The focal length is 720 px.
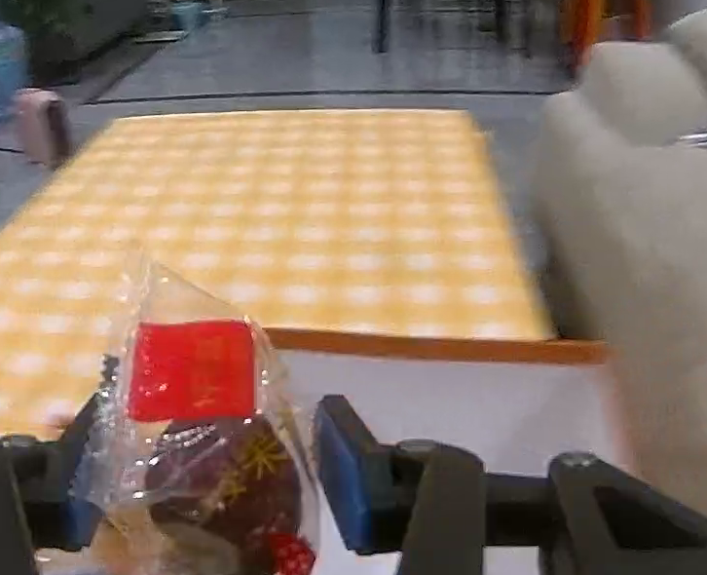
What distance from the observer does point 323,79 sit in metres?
2.987

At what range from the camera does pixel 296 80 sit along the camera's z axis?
9.717 feet

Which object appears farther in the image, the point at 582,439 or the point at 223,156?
the point at 223,156

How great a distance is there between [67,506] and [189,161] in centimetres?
90.7

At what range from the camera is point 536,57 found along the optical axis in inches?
128.22

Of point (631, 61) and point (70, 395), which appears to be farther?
point (631, 61)

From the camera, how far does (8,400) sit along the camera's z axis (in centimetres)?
51.5

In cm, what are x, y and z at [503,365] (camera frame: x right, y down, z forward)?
(8.4, 4.3, 39.6)

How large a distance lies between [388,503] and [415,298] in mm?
552

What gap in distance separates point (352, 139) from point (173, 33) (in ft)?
11.160

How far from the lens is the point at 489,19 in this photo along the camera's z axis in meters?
3.784

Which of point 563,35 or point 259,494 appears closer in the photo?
point 259,494

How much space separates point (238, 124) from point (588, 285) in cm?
56.9

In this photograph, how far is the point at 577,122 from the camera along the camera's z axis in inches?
45.56

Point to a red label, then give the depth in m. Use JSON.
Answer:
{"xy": [194, 371], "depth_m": 0.121}

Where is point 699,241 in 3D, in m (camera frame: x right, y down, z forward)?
(0.395, -0.046, 0.760)

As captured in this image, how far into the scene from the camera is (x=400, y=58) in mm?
3240

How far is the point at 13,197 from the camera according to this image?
1.906m
